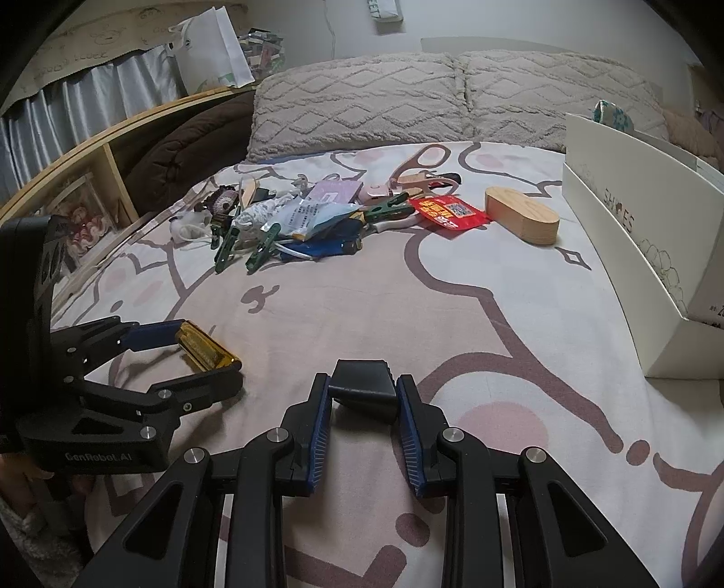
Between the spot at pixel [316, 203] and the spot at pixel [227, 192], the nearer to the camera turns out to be the spot at pixel [316, 203].
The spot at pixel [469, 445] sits 3 inches from the camera.
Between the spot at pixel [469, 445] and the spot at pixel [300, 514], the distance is 3 inches.
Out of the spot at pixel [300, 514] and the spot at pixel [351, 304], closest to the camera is the spot at pixel [300, 514].
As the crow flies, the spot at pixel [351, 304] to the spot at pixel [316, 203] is 6 inches.
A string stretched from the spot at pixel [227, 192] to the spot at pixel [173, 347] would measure 14 inches.
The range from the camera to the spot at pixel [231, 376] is 5 inches.
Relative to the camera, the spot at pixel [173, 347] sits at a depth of 7 inches.
